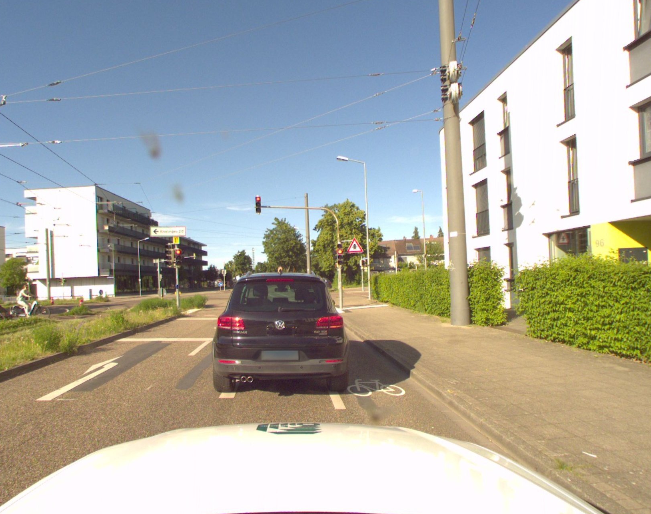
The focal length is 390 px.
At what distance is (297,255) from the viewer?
69.1 m

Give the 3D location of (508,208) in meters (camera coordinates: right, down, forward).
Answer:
(6.88, -1.80, 15.95)

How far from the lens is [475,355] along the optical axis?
7.03m

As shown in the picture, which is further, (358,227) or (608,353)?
(358,227)

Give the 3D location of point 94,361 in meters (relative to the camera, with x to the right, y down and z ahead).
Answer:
(-4.57, 2.01, 7.07)

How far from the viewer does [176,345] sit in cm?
878

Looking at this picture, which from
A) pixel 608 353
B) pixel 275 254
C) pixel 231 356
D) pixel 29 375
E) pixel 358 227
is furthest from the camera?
pixel 275 254

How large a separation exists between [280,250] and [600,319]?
6045cm

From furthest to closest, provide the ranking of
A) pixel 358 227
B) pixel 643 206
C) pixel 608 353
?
pixel 358 227 > pixel 643 206 > pixel 608 353

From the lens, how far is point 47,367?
642 centimetres

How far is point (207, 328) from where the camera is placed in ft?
39.4

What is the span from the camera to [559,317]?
26.3 ft

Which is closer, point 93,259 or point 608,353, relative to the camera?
point 608,353

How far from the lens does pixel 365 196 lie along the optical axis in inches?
948

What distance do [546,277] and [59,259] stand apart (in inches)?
2451

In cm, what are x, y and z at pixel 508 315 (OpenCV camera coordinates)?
(529, 174, 1213)

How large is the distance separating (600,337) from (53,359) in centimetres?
990

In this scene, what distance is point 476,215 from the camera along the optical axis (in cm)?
1859

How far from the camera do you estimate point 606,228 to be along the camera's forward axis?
37.5 feet

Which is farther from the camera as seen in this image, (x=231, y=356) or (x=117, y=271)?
(x=117, y=271)

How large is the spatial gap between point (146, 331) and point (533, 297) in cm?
1033

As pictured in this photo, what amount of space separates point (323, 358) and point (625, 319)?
496cm

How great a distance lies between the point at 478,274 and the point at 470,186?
8883mm
